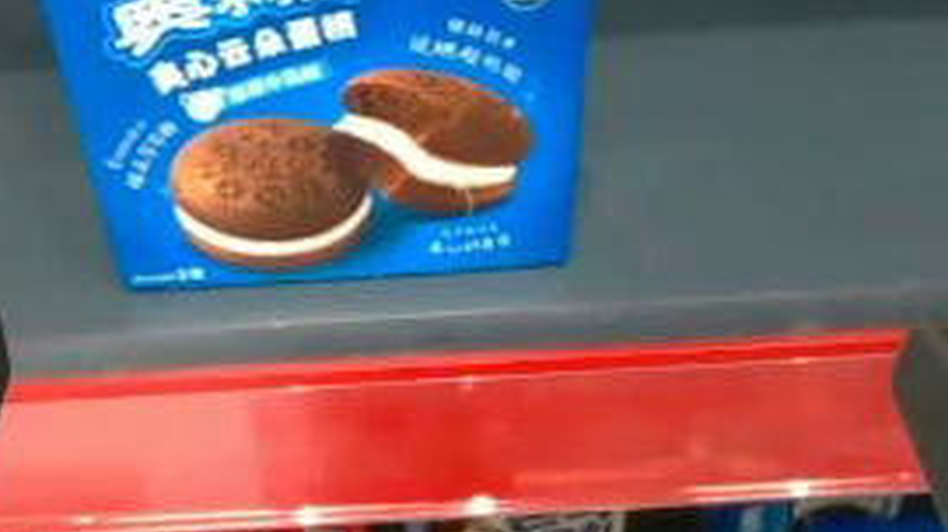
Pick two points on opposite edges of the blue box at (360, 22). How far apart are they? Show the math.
Actual size ≈ 11.1 cm
Edges: (54, 37), (588, 11)
Size in pixels = sqrt((588 - 54)^2 + (37 - 11)^2) = 535 px
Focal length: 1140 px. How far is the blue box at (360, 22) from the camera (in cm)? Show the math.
Distance from the camera = focal length * actual size / size in pixels = 1140 * 11.1 / 535 = 23.7 cm
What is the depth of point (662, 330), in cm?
27.4
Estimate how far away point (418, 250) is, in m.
0.280
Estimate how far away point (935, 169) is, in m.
0.300
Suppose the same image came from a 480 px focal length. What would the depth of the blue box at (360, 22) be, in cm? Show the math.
Distance from the camera = focal length * actual size / size in pixels = 480 * 11.1 / 535 = 10.0 cm
